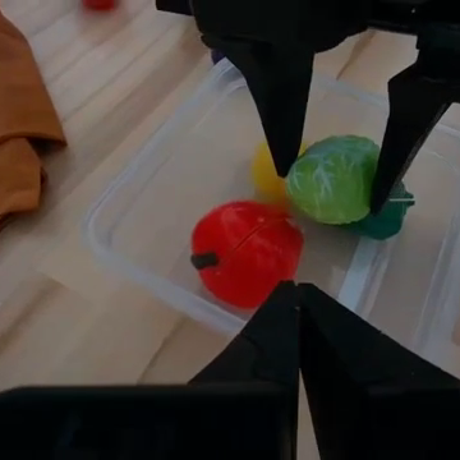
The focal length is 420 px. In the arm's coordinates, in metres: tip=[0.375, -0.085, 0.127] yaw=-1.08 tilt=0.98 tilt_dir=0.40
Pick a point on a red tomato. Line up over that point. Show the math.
Red tomato: at (247, 238)
Spot straight below the gripper: (246, 417)
Error right in the picture ≈ -0.008 m
Error up in the picture ≈ 0.072 m
Picture right, in the arm's axes = (cos(yaw), sin(yaw)) = (cos(-1.08), sin(-1.08)) = (0.471, -0.882)
Picture up, in the arm's axes = (-sin(yaw), cos(yaw)) = (0.882, 0.471)
Move = error right * picture right + error up * picture up = -0.008 * (0.471, -0.882) + 0.072 * (0.882, 0.471) = (0.060, 0.041) m
Goal = tip + move = (0.375, -0.085) + (0.060, 0.041) = (0.435, -0.044) m
Distance to move = sqrt(0.060^2 + 0.041^2) = 0.073 m
Lined up already (within 0.02 m)? 0.073 >= 0.02, so no
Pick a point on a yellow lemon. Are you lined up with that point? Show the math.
Yellow lemon: at (261, 173)
Spot straight below the gripper: (246, 417)
Error right in the picture ≈ 0.002 m
Error up in the picture ≈ 0.138 m
Picture right, in the arm's axes = (cos(yaw), sin(yaw)) = (cos(-1.08), sin(-1.08)) = (0.471, -0.882)
Picture up, in the arm's axes = (-sin(yaw), cos(yaw)) = (0.882, 0.471)
Move = error right * picture right + error up * picture up = 0.002 * (0.471, -0.882) + 0.138 * (0.882, 0.471) = (0.123, 0.063) m
Goal = tip + move = (0.375, -0.085) + (0.123, 0.063) = (0.498, -0.022) m
Distance to move = sqrt(0.123^2 + 0.063^2) = 0.138 m
Lined up (within 0.02 m)? 0.138 >= 0.02, so no
